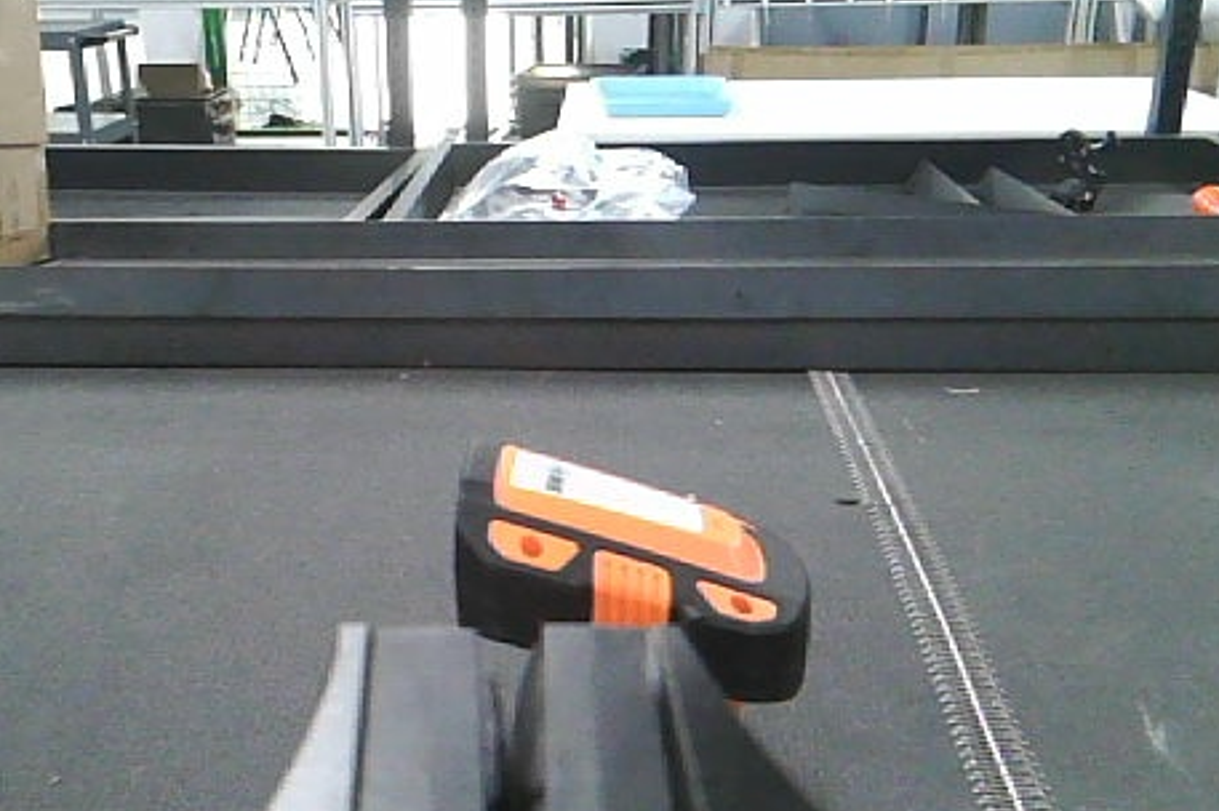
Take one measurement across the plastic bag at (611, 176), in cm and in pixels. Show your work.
Actual size ≈ 26.8 cm
Edges: (478, 176), (684, 176)
Apparent size = 684 - 478 = 206 px
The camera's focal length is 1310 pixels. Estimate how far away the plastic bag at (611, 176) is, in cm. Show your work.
Distance from the camera = focal length · actual size / apparent size = 1310 · 26.8 / 206 = 170.4 cm
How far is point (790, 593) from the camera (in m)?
0.360
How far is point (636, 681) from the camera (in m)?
0.107
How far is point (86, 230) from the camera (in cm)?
123.6
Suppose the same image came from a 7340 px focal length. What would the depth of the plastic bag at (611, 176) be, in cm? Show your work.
Distance from the camera = focal length · actual size / apparent size = 7340 · 26.8 / 206 = 954.9 cm
